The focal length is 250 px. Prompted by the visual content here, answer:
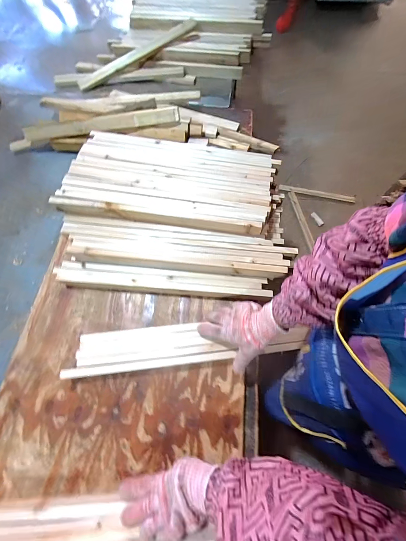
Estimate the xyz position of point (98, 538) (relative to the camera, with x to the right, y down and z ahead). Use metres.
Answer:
(-0.161, 0.420, 0.433)

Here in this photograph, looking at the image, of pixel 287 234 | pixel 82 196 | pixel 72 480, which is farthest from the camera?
pixel 287 234

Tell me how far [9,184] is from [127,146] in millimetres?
412

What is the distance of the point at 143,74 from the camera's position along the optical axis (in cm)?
96.0

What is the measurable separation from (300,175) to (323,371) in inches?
62.16

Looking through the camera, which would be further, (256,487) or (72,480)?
(72,480)

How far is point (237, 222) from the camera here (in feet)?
1.788

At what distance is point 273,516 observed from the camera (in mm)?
265

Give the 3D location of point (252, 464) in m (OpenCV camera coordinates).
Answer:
(0.070, 0.261, 0.350)

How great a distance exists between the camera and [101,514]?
45.1cm

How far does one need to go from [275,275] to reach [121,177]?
0.440m

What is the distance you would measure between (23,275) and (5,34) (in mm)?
1295

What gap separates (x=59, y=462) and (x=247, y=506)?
392 millimetres

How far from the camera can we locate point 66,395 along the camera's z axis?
552mm

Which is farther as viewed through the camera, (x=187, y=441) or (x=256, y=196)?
(x=256, y=196)

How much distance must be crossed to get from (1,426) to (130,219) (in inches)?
19.09

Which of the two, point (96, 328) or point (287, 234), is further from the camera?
point (287, 234)

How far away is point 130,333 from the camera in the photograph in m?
0.548

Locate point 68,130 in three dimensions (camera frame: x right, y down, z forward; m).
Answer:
(-0.410, -0.438, 0.764)

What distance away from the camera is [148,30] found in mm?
1052

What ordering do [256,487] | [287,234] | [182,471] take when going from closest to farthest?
[256,487], [182,471], [287,234]

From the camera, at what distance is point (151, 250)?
1.878ft

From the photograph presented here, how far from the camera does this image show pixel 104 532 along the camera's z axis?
0.439 metres
